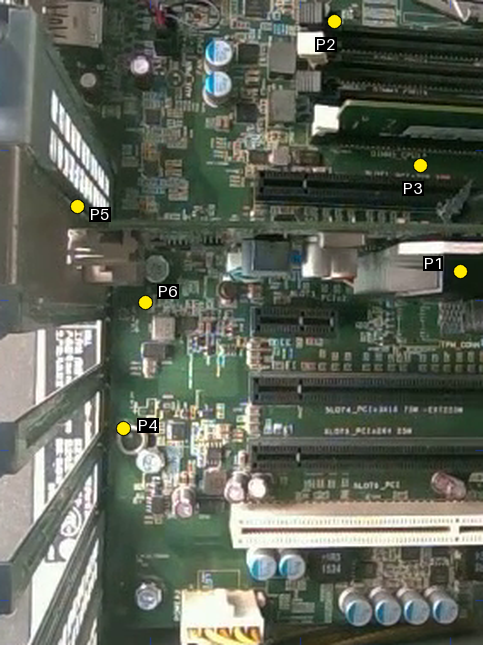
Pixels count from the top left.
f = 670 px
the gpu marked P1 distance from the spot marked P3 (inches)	3.3
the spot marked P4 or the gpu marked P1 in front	gpu marked P1
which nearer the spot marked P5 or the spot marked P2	spot marked P5
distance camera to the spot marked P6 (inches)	8.1
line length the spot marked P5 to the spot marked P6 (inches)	2.7
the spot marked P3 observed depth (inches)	8.3
